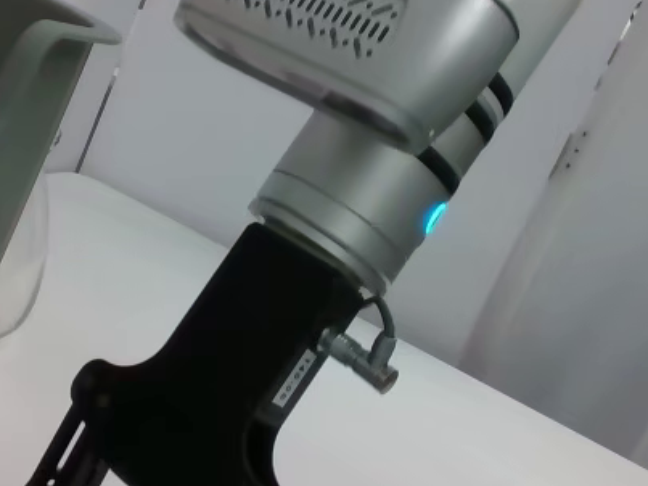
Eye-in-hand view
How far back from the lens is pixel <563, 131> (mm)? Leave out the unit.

850

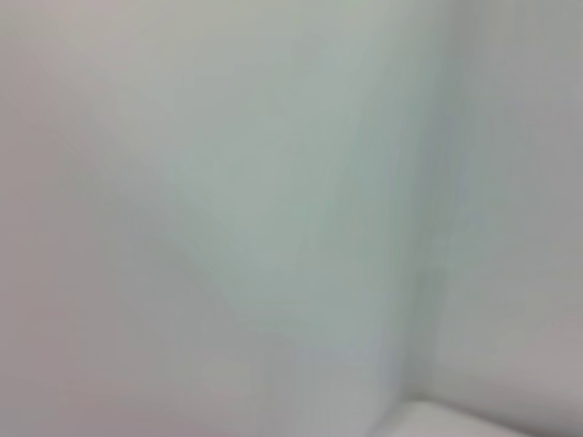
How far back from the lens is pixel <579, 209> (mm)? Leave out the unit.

715

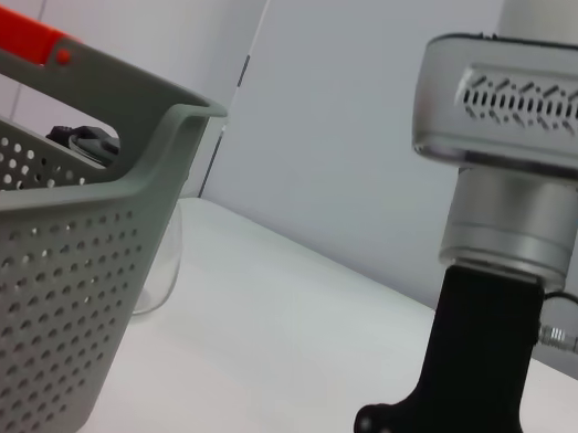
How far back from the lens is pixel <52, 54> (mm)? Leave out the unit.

402

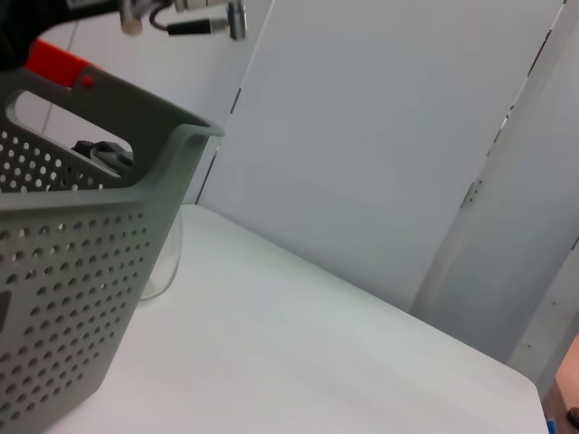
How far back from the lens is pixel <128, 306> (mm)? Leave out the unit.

336

